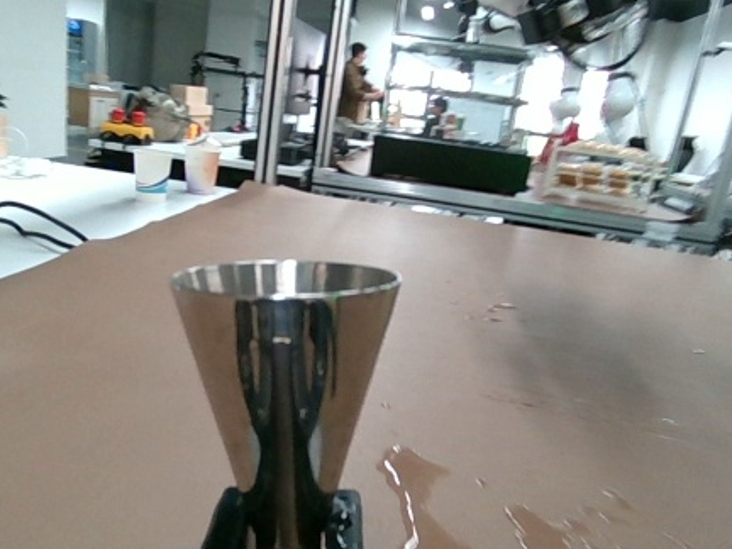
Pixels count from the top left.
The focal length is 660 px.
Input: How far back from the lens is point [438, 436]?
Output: 0.418 m.
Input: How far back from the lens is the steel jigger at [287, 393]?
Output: 0.117 m.
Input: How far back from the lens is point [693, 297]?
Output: 0.955 m.
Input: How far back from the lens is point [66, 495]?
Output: 0.300 m.
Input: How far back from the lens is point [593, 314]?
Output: 0.779 m.
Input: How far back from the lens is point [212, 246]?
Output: 0.834 m.
